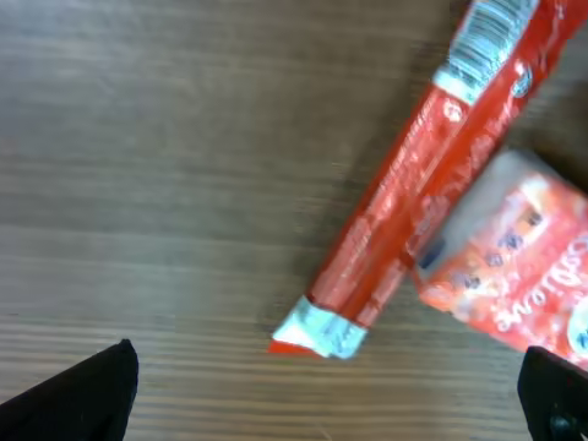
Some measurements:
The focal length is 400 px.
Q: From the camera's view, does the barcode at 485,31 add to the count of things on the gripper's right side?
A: yes
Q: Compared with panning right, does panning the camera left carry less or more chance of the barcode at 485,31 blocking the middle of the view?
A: less
